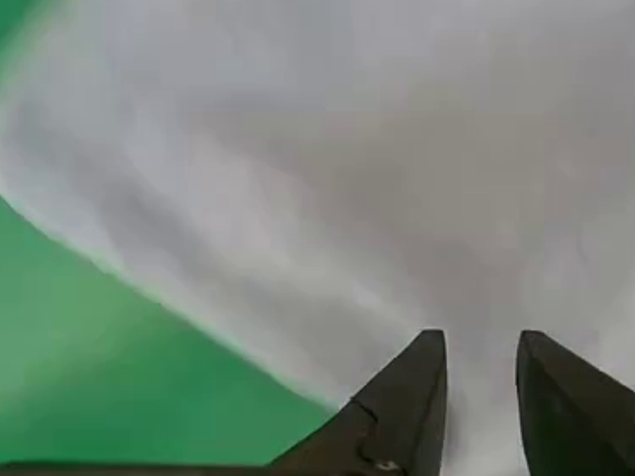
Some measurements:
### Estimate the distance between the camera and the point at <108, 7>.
16.5 cm.

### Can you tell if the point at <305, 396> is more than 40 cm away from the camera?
No

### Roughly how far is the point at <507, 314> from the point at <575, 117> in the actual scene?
Roughly 6.3 cm.

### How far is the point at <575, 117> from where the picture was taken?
The point at <575, 117> sits about 15.5 cm away.

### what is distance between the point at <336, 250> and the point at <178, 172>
They're about 5.0 cm apart.

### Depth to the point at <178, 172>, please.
Its depth is about 16.9 cm.

